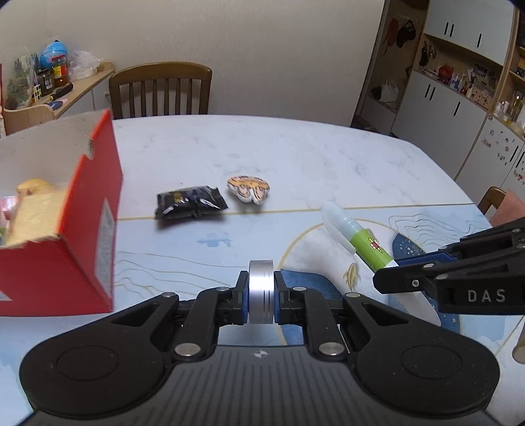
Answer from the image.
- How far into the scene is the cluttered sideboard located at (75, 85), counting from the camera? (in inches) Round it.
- The camera is 24 in from the cluttered sideboard located at (75, 85).
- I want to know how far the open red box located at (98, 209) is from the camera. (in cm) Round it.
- Roughly 19 cm from the viewpoint.
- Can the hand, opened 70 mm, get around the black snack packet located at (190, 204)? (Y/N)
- Y.
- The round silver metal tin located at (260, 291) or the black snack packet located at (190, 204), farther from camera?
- That's the black snack packet.
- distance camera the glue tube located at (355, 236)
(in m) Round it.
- I'd estimate 0.19 m.
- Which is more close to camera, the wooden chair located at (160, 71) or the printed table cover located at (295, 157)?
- The printed table cover is the nearer one.
